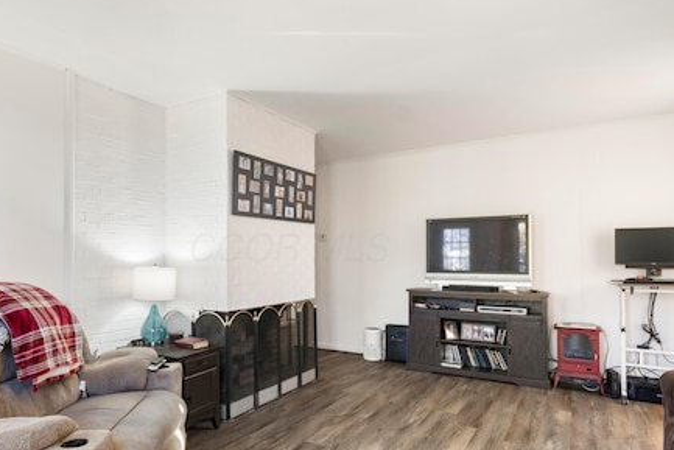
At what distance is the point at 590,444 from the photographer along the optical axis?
9.69ft

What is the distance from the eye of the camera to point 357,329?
5.56m

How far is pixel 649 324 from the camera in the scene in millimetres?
4276

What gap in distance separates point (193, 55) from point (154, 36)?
0.29 metres

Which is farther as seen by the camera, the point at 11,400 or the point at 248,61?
the point at 248,61

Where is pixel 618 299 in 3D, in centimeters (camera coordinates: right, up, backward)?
(268, -74, -441)

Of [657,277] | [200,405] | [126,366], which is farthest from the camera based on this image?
[657,277]

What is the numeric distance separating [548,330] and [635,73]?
8.15 feet

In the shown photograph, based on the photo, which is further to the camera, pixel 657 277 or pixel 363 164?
pixel 363 164

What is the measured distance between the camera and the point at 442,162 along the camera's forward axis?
5.27 meters

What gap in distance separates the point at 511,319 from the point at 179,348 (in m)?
3.20

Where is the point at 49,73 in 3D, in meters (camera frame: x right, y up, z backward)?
(-1.99, 1.04, -2.75)

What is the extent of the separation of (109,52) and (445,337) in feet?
13.3

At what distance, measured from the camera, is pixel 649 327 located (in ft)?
14.0

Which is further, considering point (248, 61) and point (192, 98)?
point (192, 98)

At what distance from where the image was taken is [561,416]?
137 inches

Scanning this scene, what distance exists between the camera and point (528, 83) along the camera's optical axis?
347 centimetres

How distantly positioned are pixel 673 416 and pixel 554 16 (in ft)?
7.13

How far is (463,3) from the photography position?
237 centimetres

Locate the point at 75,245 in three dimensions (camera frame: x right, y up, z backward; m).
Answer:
(-1.89, -0.15, -2.84)

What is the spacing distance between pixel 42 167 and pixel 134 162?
73cm

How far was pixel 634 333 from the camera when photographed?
4.35 metres

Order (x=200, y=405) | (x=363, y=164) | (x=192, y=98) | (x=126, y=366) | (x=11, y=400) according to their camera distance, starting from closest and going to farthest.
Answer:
(x=11, y=400) < (x=126, y=366) < (x=200, y=405) < (x=192, y=98) < (x=363, y=164)
